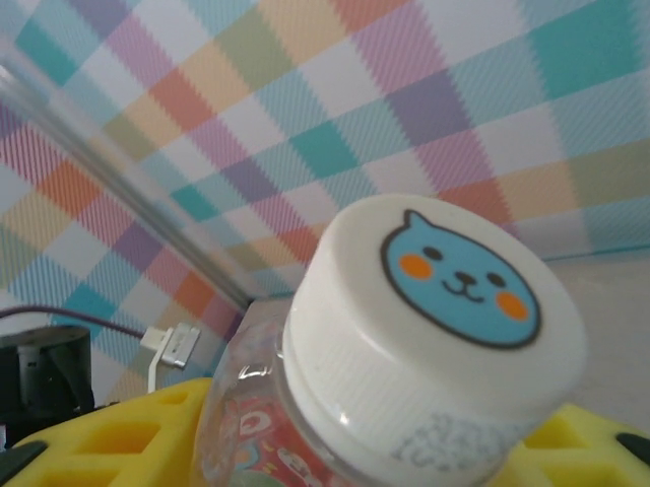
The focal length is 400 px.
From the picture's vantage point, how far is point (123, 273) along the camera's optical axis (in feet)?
2.744

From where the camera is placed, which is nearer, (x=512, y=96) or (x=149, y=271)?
(x=512, y=96)

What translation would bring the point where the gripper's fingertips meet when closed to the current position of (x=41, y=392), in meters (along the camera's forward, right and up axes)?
(0.213, -0.218, -0.079)

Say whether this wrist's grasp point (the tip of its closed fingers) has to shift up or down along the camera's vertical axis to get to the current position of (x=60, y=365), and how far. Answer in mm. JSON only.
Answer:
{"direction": "down", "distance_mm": 60}

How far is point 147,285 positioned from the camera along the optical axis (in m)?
0.875

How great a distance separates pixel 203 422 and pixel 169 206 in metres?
0.873

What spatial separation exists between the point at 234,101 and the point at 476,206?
0.405 meters

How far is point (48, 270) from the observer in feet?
2.386

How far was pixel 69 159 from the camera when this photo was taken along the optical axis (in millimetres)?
786

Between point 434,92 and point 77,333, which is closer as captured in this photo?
point 77,333

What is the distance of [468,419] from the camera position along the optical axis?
0.046 m

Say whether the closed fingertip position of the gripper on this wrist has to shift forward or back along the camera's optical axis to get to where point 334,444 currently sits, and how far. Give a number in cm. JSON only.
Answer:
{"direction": "back", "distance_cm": 3.6}

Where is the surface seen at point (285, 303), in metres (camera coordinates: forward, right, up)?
(0.941, -0.081, -0.139)

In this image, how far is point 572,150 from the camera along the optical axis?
496 millimetres

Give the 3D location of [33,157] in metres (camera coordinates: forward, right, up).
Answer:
(0.737, -0.536, 0.163)

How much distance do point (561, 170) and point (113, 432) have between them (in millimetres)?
590

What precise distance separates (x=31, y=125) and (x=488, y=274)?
918 millimetres

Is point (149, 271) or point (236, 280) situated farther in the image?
point (236, 280)

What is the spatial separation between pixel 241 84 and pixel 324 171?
0.184m

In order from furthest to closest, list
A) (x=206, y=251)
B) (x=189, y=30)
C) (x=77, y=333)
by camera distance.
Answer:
(x=206, y=251), (x=189, y=30), (x=77, y=333)

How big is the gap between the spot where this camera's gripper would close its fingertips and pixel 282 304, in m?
0.864

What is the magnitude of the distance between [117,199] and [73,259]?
158 mm

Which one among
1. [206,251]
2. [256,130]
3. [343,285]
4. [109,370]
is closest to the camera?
[343,285]

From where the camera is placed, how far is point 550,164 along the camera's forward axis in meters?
0.519

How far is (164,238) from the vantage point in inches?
36.26

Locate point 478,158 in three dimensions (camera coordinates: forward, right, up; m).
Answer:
(0.548, 0.218, 0.119)

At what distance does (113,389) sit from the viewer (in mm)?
782
